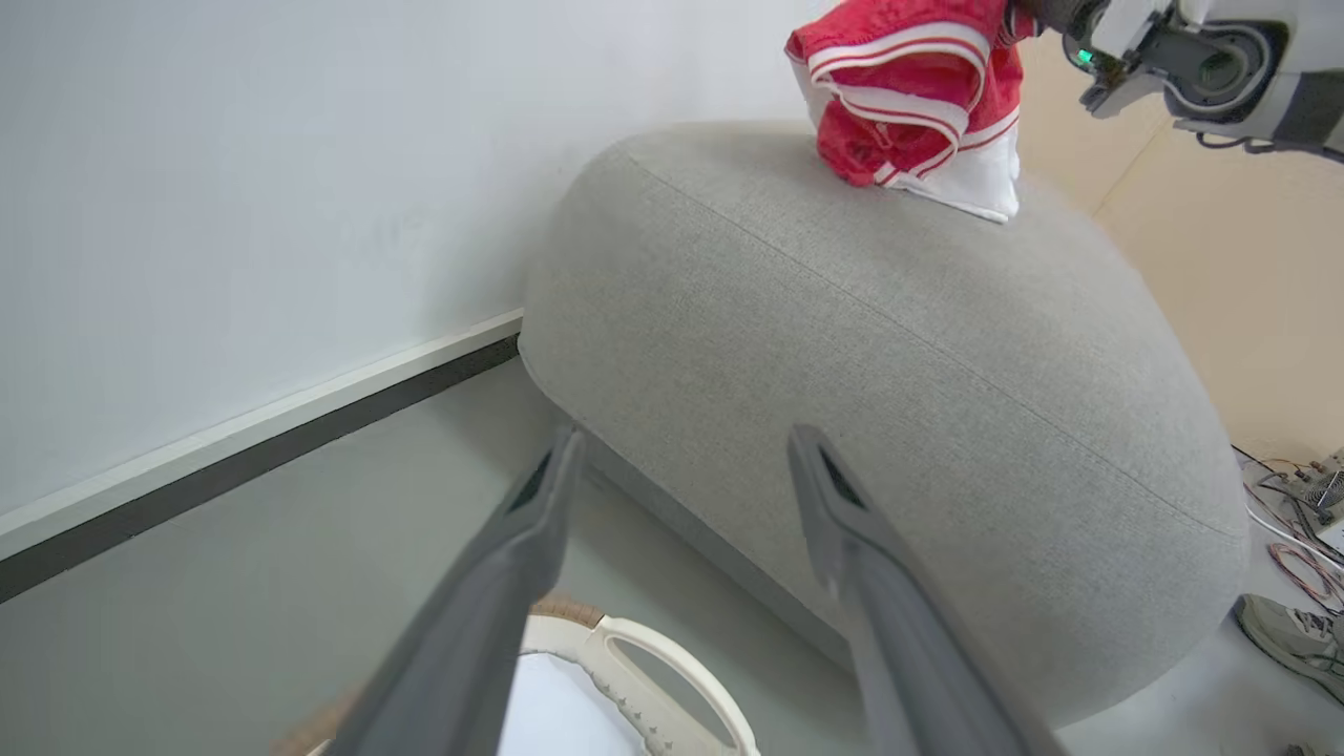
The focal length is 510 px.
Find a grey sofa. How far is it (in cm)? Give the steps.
Pixel: (893, 347)
Opposite edges: (605, 151), (1204, 637)
Size in the image = √((1204 − 605)² + (637 − 151)²) = 771 px
True size ≈ 52.8 cm
Distance from the camera = focal length × true size ÷ size in the image = 510 × 52.8 ÷ 771 = 34.9 cm
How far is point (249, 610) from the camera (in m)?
0.368
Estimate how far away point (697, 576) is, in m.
0.529
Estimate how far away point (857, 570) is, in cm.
7.4
